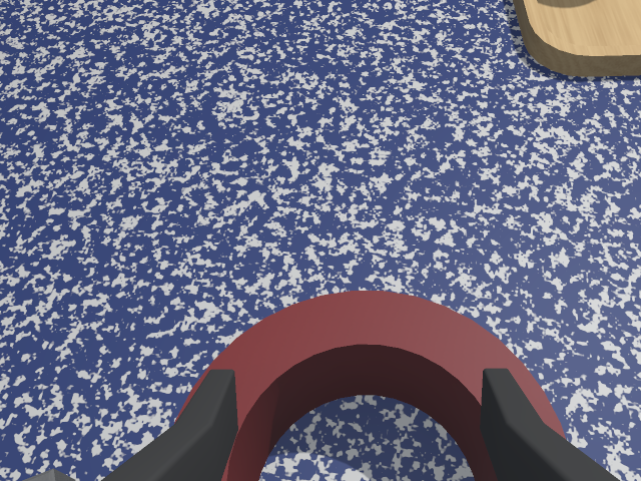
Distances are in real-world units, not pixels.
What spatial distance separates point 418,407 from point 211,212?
12.3 centimetres

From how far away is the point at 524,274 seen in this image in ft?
0.819

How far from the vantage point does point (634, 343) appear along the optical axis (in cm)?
23.1

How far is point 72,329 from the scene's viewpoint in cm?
24.9

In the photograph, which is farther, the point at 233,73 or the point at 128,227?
the point at 233,73

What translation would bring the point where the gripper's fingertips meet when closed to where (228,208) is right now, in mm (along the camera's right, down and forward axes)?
(-51, -56, 114)

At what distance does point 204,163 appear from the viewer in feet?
0.954

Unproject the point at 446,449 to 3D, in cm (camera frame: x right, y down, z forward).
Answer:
(4.4, 7.3, 21.5)

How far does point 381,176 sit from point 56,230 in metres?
0.144

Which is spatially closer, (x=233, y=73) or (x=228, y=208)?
(x=228, y=208)

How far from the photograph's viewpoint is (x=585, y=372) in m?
0.226

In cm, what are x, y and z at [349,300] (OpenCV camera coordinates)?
(0.9, 1.9, 19.5)

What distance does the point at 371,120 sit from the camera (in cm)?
30.0

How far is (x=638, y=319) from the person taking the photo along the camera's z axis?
0.773 ft

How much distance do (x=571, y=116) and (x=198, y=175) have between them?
181mm

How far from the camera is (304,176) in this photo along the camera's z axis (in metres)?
0.283

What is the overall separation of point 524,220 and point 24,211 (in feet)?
0.723

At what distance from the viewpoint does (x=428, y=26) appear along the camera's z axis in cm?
33.4

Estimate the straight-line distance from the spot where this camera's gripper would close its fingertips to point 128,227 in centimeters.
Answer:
15.3

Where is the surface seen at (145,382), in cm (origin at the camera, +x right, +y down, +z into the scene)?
(-6.5, 5.3, 23.6)

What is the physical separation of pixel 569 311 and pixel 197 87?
8.20 inches

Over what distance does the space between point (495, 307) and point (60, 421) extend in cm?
16.9
